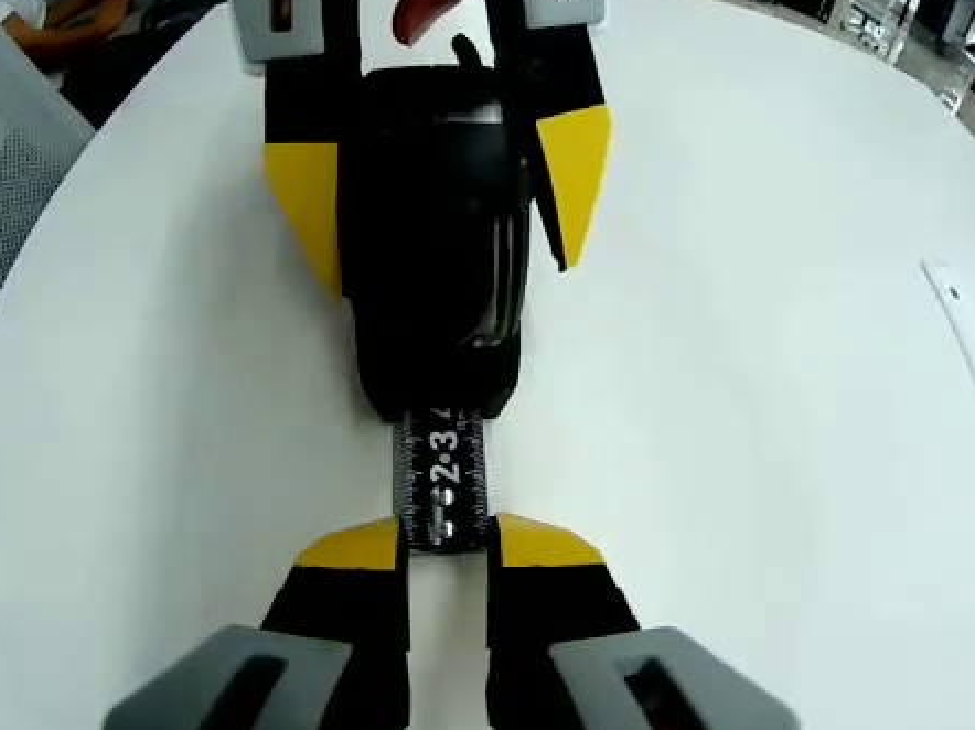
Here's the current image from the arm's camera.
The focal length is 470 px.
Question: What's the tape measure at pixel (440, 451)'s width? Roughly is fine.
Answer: 1 inch.

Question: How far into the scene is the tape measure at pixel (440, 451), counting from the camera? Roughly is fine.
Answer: 5 inches.

